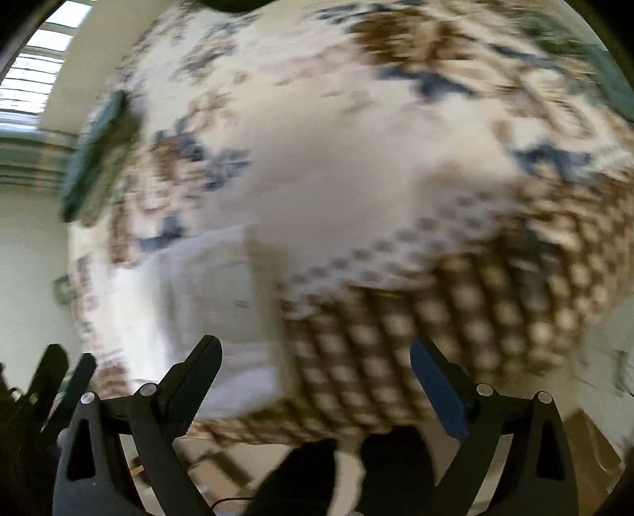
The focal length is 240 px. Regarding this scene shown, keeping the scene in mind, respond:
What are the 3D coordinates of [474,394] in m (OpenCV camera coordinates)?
(0.052, 0.042, 0.059)

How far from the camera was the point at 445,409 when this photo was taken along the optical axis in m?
0.067

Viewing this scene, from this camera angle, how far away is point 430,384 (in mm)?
83

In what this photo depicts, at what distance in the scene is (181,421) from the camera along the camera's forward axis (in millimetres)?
63

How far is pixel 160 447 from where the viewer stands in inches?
1.53

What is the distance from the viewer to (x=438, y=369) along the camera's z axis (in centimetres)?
7.8

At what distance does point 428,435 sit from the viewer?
504mm

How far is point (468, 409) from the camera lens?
0.180 feet

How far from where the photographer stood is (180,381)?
7.0cm

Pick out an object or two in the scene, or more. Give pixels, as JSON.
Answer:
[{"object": "bed", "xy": [456, 318]}]
